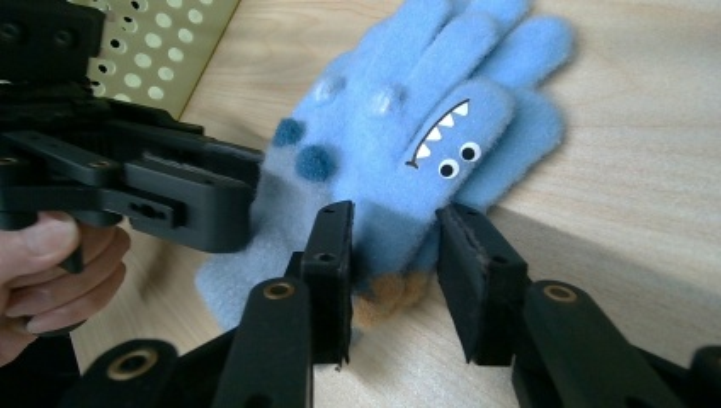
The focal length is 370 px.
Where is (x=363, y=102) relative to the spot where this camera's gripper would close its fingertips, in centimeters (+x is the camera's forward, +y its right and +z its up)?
(0.2, -0.8, 3.8)

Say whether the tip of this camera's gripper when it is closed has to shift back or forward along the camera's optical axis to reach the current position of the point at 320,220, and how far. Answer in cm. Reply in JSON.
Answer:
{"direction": "back", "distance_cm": 2.6}

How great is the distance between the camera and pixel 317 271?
0.221ft

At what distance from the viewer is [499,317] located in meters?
0.068

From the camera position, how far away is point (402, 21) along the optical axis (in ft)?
0.391

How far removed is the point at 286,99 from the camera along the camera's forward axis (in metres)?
0.195

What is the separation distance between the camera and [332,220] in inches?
3.39

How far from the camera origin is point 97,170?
114mm

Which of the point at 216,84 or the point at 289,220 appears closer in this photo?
the point at 289,220

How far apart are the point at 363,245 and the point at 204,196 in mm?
54

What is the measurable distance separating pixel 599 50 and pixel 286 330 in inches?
4.39

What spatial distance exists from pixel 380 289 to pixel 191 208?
6.8cm

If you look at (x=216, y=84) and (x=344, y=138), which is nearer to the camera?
(x=344, y=138)

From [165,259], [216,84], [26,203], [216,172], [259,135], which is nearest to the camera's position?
[26,203]

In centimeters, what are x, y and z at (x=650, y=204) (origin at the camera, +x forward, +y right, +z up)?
(8.6, 6.8, 0.0)

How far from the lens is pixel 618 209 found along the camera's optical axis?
3.52 inches

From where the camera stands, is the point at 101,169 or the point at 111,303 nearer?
the point at 101,169

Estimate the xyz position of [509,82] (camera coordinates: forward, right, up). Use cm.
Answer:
(9.5, 3.8, 3.1)

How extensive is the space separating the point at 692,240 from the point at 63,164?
0.170m

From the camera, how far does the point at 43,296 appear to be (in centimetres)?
15.6

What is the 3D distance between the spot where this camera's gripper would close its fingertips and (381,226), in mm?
19

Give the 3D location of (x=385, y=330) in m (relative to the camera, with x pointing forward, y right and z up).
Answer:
(0.118, 0.008, -0.041)

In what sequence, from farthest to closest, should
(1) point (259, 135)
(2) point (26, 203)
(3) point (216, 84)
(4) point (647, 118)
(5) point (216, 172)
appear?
1. (3) point (216, 84)
2. (1) point (259, 135)
3. (5) point (216, 172)
4. (2) point (26, 203)
5. (4) point (647, 118)

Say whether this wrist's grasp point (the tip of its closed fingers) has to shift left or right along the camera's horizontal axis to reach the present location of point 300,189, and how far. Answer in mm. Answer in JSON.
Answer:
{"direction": "left", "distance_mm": 29}

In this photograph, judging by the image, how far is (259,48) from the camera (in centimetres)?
23.3

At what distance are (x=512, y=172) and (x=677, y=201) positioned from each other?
3.6cm

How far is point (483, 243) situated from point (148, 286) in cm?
22.5
